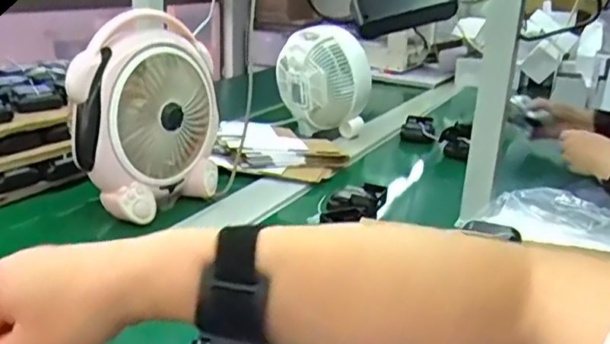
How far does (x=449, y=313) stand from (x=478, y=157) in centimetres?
60.1

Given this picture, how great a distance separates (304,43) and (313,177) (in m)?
0.35

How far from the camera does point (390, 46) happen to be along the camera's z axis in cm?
194.9

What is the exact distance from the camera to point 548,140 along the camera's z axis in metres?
1.20

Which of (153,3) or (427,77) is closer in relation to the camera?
(153,3)

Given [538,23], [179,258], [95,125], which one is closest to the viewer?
[179,258]

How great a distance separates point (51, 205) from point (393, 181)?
1.43m

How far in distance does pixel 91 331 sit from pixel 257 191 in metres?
0.67

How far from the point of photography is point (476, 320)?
0.29 m

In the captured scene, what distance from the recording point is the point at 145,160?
0.84 metres

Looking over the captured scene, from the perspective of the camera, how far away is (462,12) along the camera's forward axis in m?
2.40

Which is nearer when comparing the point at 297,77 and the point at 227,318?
the point at 227,318

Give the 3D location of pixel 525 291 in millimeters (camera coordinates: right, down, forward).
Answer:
(105, 57, 284)

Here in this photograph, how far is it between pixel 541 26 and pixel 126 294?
2.36m

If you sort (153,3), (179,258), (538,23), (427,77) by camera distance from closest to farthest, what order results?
(179,258) < (153,3) < (427,77) < (538,23)

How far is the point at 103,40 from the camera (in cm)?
77.8

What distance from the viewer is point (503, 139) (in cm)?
130.2

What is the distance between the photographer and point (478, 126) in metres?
0.85

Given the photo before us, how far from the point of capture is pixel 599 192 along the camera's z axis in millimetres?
973

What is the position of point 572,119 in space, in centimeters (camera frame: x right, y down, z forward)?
(53.4, -10.4, 119.2)

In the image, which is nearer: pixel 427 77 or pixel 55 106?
pixel 55 106

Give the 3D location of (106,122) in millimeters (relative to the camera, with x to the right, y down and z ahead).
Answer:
(-258, -65, 772)

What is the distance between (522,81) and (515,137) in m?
0.87
